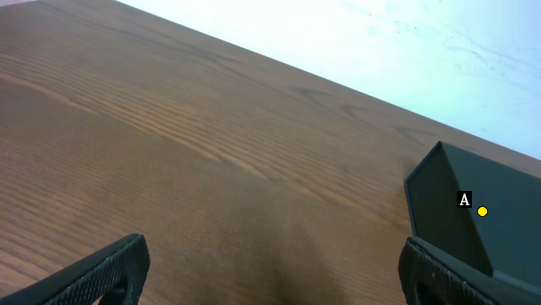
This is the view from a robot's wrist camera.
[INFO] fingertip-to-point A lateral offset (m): right: 0.201
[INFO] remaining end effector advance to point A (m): 0.139
